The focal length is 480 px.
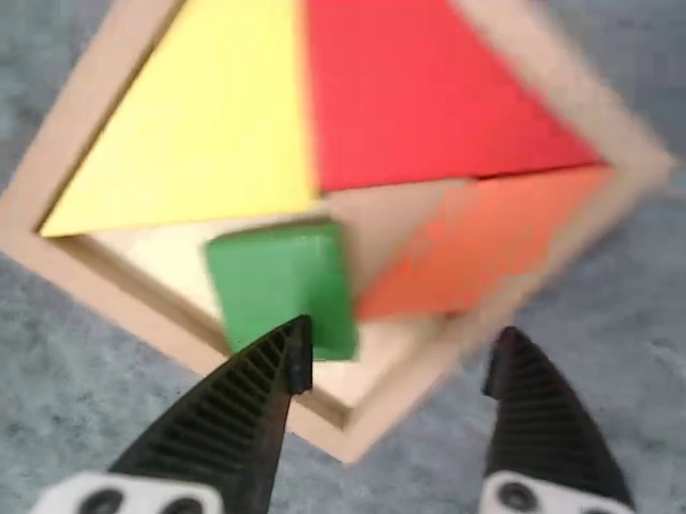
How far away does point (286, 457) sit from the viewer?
0.160 meters

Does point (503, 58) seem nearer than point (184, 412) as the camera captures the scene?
No

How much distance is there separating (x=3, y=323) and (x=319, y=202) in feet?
0.330

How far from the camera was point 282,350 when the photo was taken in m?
0.114

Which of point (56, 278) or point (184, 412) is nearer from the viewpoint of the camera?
point (184, 412)

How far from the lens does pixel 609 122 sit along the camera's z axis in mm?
118

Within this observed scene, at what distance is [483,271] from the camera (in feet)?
0.421

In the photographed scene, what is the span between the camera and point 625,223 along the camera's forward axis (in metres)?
0.133

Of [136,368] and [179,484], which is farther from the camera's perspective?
[136,368]

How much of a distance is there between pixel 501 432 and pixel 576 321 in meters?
0.068

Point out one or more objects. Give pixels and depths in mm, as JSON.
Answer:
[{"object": "tilted green square", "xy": [281, 281], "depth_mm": 126}]

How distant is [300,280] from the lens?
0.410ft

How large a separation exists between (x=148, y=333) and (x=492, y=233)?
0.319 ft

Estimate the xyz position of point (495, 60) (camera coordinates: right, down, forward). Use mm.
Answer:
(32, -45, 111)

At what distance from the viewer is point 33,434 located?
154 millimetres

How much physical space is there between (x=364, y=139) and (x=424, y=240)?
0.098 ft

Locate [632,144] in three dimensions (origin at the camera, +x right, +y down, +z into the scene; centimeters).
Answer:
(6.7, -2.8, 11.8)

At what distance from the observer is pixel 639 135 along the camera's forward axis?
0.385ft
